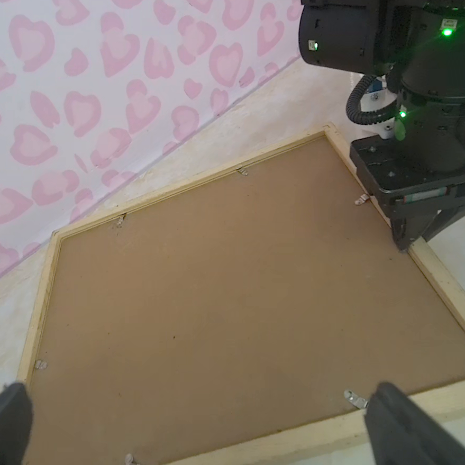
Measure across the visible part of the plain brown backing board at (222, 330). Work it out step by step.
Physical span ≈ 30.3 cm
Edge pixels: (184, 192), (253, 438)
Span in the image = √((253 − 184)² + (438 − 192)²) = 255 px
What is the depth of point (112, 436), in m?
0.322
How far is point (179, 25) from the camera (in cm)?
57.1
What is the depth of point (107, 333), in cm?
40.0
